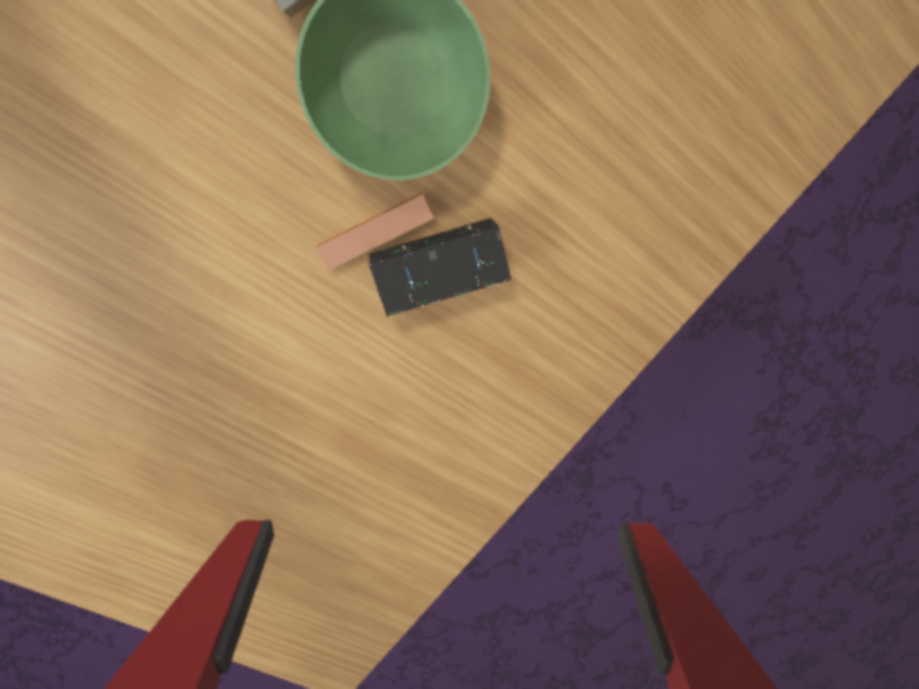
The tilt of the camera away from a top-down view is 25 degrees.
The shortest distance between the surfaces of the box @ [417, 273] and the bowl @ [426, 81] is 54 millimetres.
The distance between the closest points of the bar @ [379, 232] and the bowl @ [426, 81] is 28 millimetres.
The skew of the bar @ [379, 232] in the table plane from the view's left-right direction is 25 degrees.
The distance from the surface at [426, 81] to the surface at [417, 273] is 136 millimetres.
